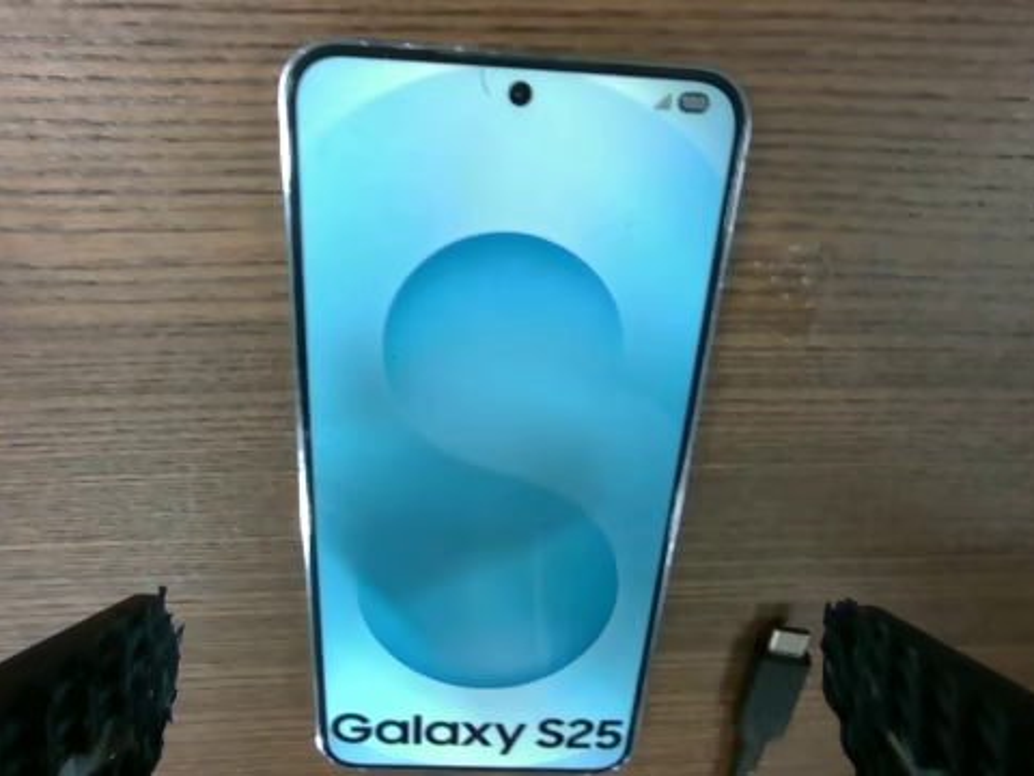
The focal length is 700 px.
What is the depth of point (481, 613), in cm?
13.9
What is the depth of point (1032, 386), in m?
0.14
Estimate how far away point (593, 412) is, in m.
0.12
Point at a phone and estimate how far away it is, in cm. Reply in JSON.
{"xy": [515, 184], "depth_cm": 10.8}
